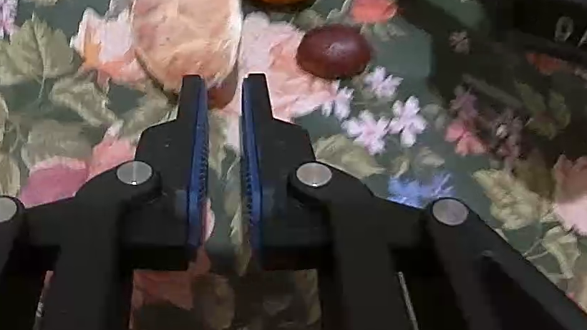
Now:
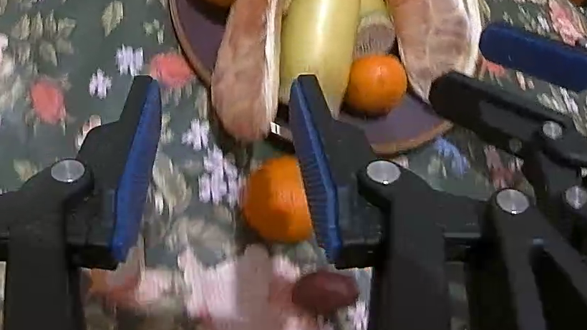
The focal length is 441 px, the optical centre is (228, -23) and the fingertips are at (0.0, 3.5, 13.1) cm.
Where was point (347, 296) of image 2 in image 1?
[360, 58]
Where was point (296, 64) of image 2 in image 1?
out of view
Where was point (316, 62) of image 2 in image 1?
out of view
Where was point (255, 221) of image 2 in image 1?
out of view
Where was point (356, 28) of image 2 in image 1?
out of view
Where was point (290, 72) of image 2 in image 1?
out of view
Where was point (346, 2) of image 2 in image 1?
out of view
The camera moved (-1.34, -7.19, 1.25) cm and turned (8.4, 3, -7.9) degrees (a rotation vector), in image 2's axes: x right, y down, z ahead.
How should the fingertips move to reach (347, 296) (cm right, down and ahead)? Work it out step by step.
Match in image 1: (360, 58)
Lens distortion: too large to triangulate
Depth by eye ≈ 13.5 cm
Right of the camera ≈ 4.7 cm
Down from the camera ≈ 12.6 cm
From the fingertips = (right, down, depth) - fingertips = (4.7, 12.6, 13.5) - (0.0, 3.5, 13.1) = (4.7, 9.1, 0.4) cm
Is that point where the fingertips would close? no
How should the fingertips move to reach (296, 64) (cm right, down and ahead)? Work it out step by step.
Match in image 1: out of view, so can't triangulate
Depth by eye ≈ 18.7 cm
Right of the camera = (x - centre x) × depth / focal length = (296 - 228) × 18.7 / 441 = 2.9 cm
Down from the camera = (y - centre y) × depth / focal length = (64 - (-23)) × 18.7 / 441 = 3.7 cm
From the fingertips = (right, down, depth) - fingertips = (2.9, 3.7, 18.7) - (0.0, 3.5, 13.1) = (2.9, 0.2, 5.6) cm
Is that point where the fingertips would close? no
